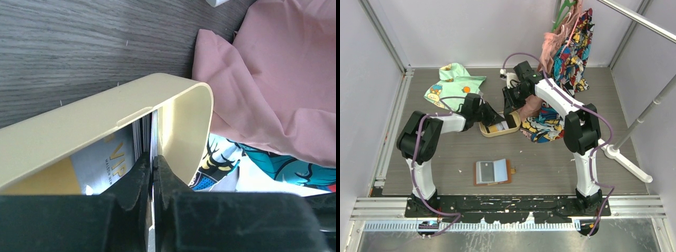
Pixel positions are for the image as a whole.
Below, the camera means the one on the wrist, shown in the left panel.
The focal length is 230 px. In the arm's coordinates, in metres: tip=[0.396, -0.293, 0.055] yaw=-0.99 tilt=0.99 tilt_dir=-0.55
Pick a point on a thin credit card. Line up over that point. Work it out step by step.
Thin credit card: pixel (152, 132)
Going straight down, the gripper lands at: (150, 156)
Gap right in the image ≈ 0.002 m
Gap up in the image ≈ 0.016 m
Image right, in the arm's axes = (cos(yaw), sin(yaw)) = (cos(-0.99), sin(-0.99)) = (0.549, -0.836)
Image up, in the arm's axes = (-sin(yaw), cos(yaw)) = (0.836, 0.549)
Move = gap right × image right + gap up × image up = 0.002 × (0.549, -0.836) + 0.016 × (0.836, 0.549) = (0.014, 0.007) m
Goal = tip + move = (0.396, -0.293) + (0.014, 0.007) = (0.410, -0.286) m
Length of the move = √(0.014² + 0.007²) = 0.016 m
Already lined up (within 0.02 m)? 0.016 < 0.02, so yes
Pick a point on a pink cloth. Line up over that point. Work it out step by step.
Pink cloth: pixel (302, 79)
Going straight down, the gripper lands at: (150, 156)
Gap right in the image ≈ 0.169 m
Gap up in the image ≈ 0.022 m
Image right, in the arm's axes = (cos(yaw), sin(yaw)) = (cos(-0.99), sin(-0.99)) = (0.549, -0.836)
Image up, in the arm's axes = (-sin(yaw), cos(yaw)) = (0.836, 0.549)
Move = gap right × image right + gap up × image up = 0.169 × (0.549, -0.836) + 0.022 × (0.836, 0.549) = (0.111, -0.129) m
Goal = tip + move = (0.396, -0.293) + (0.111, -0.129) = (0.507, -0.422) m
Length of the move = √(0.111² + (-0.129)²) = 0.170 m
Already lined up (within 0.02 m)? 0.170 ≥ 0.02, so no
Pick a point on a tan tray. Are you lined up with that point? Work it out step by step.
Tan tray: pixel (35, 132)
Going straight down, the gripper lands at: (150, 156)
Gap right in the image ≈ -0.060 m
Gap up in the image ≈ 0.042 m
Image right, in the arm's axes = (cos(yaw), sin(yaw)) = (cos(-0.99), sin(-0.99)) = (0.549, -0.836)
Image up, in the arm's axes = (-sin(yaw), cos(yaw)) = (0.836, 0.549)
Move = gap right × image right + gap up × image up = -0.060 × (0.549, -0.836) + 0.042 × (0.836, 0.549) = (0.002, 0.073) m
Goal = tip + move = (0.396, -0.293) + (0.002, 0.073) = (0.398, -0.220) m
Length of the move = √(0.002² + 0.073²) = 0.073 m
Lined up (within 0.02 m)? 0.073 ≥ 0.02, so no
